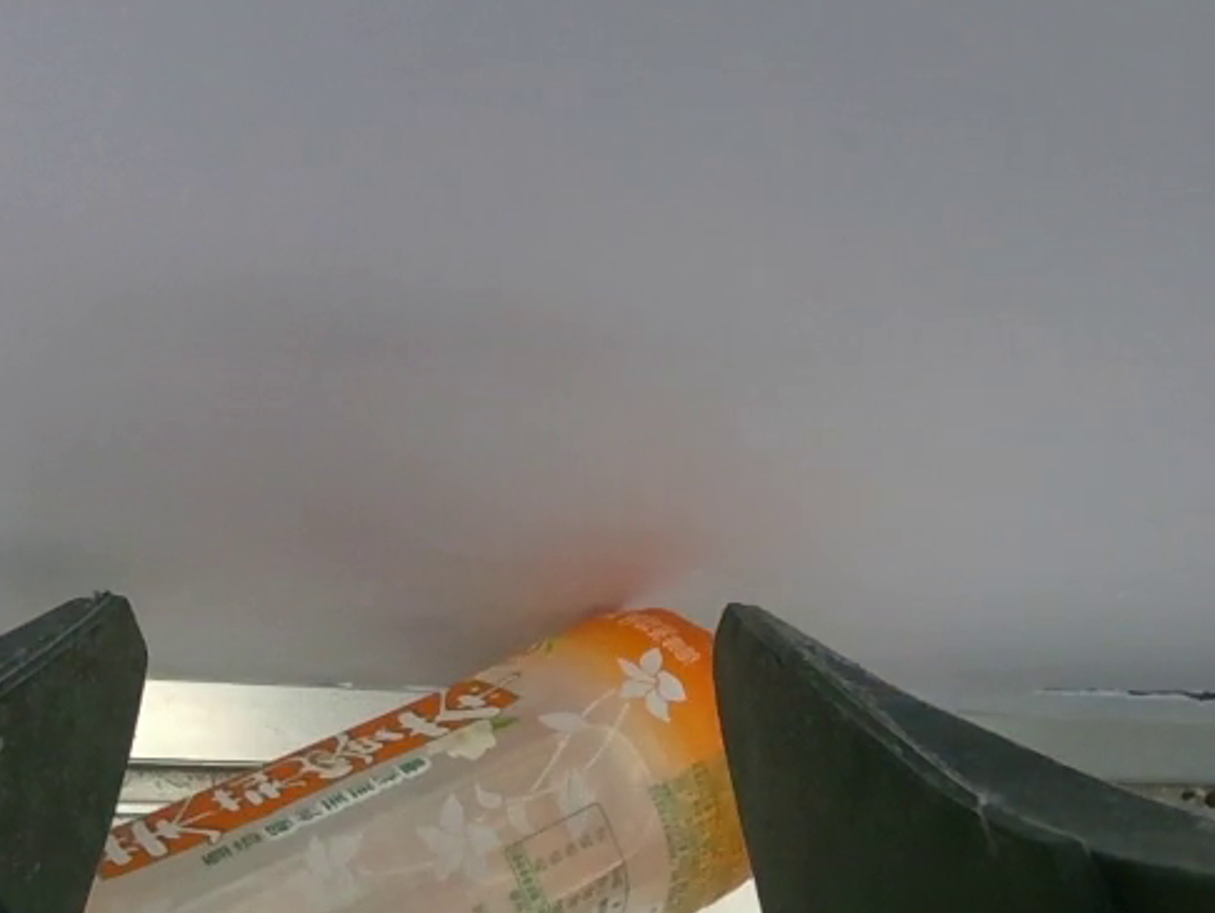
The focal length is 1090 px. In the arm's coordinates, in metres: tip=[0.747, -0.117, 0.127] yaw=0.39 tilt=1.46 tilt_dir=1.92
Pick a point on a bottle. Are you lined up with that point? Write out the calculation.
Bottle: pixel (351, 906)
Spot straight below the gripper: (326, 752)
Error right in the image ≈ 0.005 m
Error up in the image ≈ -0.028 m
Image right, in the arm's axes = (cos(yaw), sin(yaw)) = (cos(0.39), sin(0.39)) = (0.925, 0.380)
Image up, in the arm's axes = (-sin(yaw), cos(yaw)) = (-0.380, 0.925)
Move = error right * image right + error up * image up = 0.005 * (0.925, 0.380) + (-0.028) * (-0.380, 0.925) = (0.015, -0.024) m
New position = tip + move = (0.747, -0.117) + (0.015, -0.024) = (0.762, -0.141) m
Length of the move = sqrt(0.015^2 + (-0.024)^2) = 0.028 m
Lined up (within 0.02 m)? 0.028 >= 0.02, so no
